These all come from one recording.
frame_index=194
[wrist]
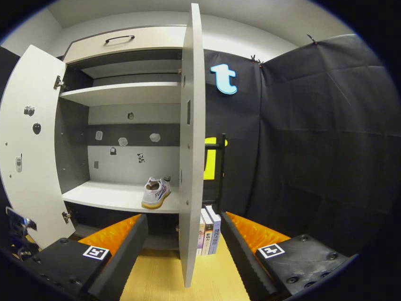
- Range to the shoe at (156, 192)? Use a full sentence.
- The shoe at (156, 192) appears at a camera distance of 46.3 centimeters.
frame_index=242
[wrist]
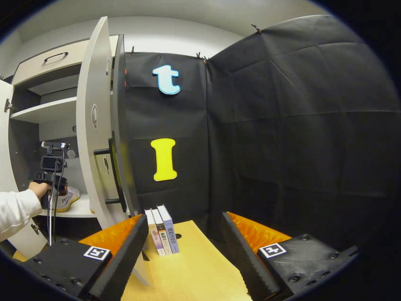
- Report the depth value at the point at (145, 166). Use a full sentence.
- As far as I can tell, the point at (145, 166) is 100.5 centimeters from the camera.
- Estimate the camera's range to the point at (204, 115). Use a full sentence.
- From the lens, the point at (204, 115) is about 120.1 centimeters away.
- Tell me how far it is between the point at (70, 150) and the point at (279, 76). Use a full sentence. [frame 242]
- Taking depth into account, the point at (70, 150) and the point at (279, 76) are 114.4 centimeters apart.
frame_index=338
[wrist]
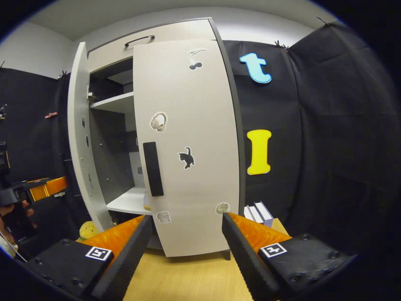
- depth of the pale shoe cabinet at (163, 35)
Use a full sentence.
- From where the picture was taken, the pale shoe cabinet at (163, 35) is about 37.8 centimeters away.
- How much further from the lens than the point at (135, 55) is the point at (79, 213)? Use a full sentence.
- Behind the point at (135, 55), at a greater camera distance, sits the point at (79, 213), by 52.8 centimeters.
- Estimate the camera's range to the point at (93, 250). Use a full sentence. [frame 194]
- The range from the camera to the point at (93, 250) is 5.5 centimeters.
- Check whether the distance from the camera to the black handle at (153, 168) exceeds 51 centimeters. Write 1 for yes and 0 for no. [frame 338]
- 0
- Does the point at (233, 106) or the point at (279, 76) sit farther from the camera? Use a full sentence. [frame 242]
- Of the point at (233, 106) and the point at (279, 76), the more distant from the viewpoint is the point at (233, 106).
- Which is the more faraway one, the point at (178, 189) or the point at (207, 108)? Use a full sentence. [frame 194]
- Between the point at (178, 189) and the point at (207, 108), the one lying at greater depth is the point at (207, 108).
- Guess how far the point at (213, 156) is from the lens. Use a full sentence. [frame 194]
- The camera is separated from the point at (213, 156) by 107.9 centimeters.
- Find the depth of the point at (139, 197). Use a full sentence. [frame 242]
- The point at (139, 197) appears at a camera distance of 98.4 centimeters.
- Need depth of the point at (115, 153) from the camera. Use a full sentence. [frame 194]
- The camera sees the point at (115, 153) at a depth of 66.6 centimeters.
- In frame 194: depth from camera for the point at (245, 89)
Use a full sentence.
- Seen from the camera, the point at (245, 89) lies at a depth of 111.1 centimeters.
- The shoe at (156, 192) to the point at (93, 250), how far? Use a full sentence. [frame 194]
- The distance from the shoe at (156, 192) to the point at (93, 250) is 42.6 centimeters.
